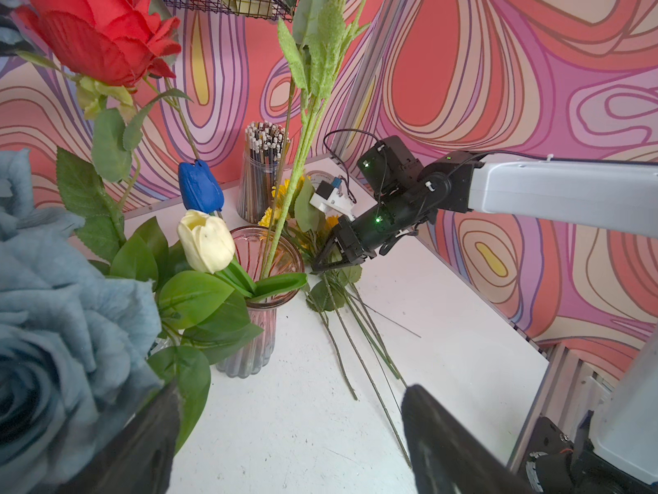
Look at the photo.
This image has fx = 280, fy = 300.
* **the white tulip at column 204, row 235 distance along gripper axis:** 3.7 inches.
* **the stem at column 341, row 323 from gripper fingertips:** 17.1 inches.
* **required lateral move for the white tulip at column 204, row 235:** Left.
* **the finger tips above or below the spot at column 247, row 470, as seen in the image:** Above.
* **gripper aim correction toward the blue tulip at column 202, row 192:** Left: 2.8 inches, up: 0.9 inches.
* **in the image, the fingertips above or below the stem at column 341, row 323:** Below.
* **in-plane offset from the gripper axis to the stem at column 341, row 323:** Right: 3.8 inches, down: 10.5 inches.
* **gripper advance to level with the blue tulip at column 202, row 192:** 6.0 inches.
